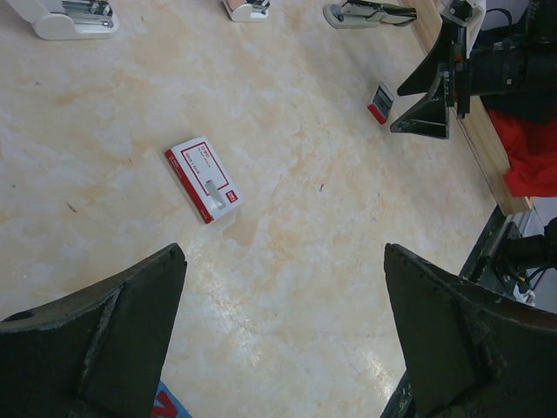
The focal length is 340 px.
> To get my fingers lined up with the stapler @ 57,19, which way and how far do I move sideways in cm? Return JSON. Count right as positive.
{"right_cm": -16.2}
> Does the small red-edged box @ 194,160 lie on the left-hand or right-hand side of the gripper? Return JSON.
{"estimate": "left"}
> How far must the jaws travel forward to reach the level of the stapler @ 57,19 in cm? Return JSON.
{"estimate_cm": 17.1}
